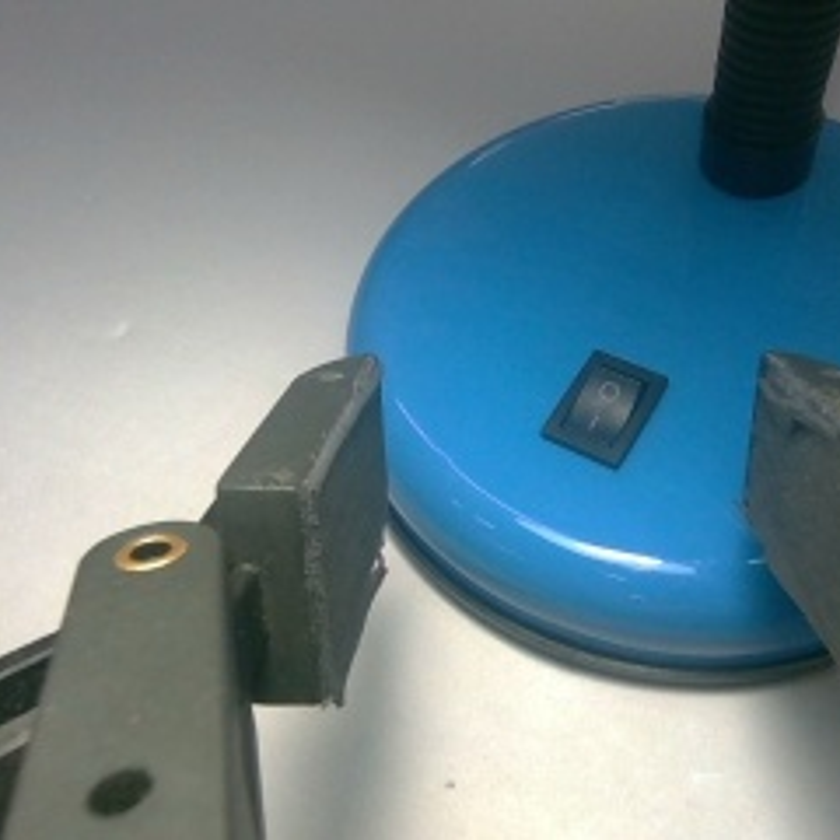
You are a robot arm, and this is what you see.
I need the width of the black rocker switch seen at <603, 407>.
~0.6 in
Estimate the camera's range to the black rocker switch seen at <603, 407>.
~5.3 in
